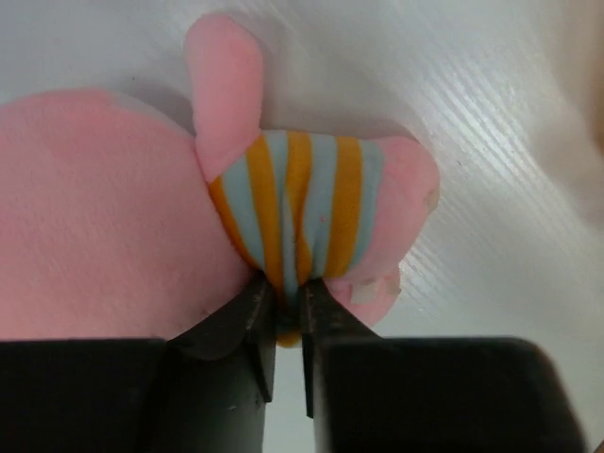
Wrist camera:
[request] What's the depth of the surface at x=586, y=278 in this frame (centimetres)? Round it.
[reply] 17 cm
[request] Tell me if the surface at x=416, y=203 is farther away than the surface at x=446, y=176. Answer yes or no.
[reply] no
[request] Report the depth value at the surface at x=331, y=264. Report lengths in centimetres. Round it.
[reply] 12 cm
